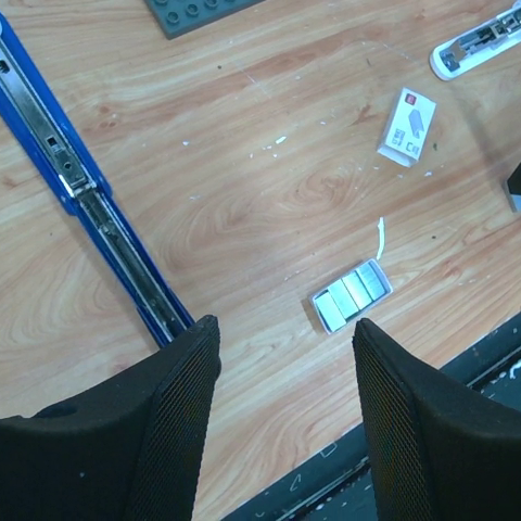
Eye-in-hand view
[request] Which direction, left or right, aligns the end effector with the box @ <415, 109>?
A. left
B. right
[reply] B. right
[request] I want to know how far the box @ <415, 109> is from the camera.
A. 87.0 cm
B. 36.8 cm
C. 56.6 cm
[reply] B. 36.8 cm
